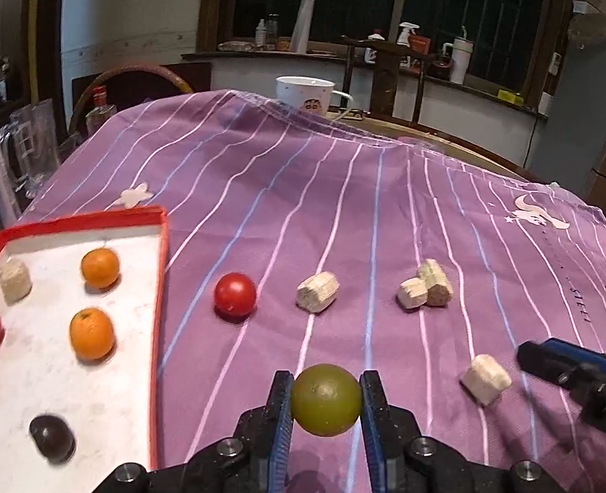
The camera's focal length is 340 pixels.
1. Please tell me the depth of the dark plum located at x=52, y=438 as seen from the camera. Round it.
12 centimetres
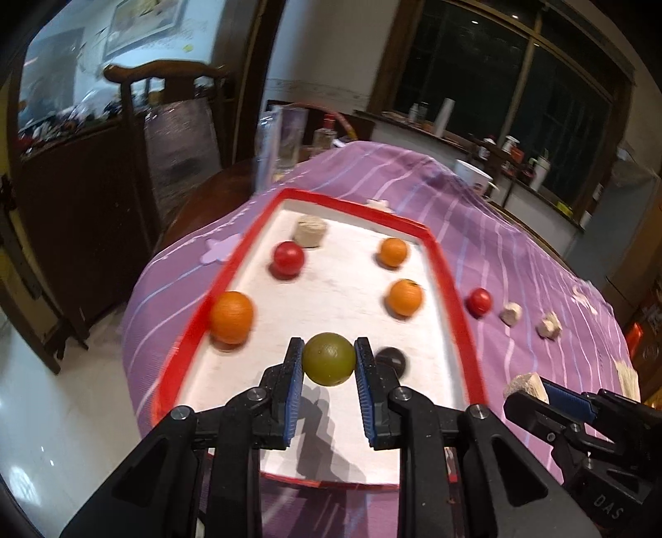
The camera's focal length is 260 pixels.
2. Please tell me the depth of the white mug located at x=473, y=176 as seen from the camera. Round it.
52 centimetres
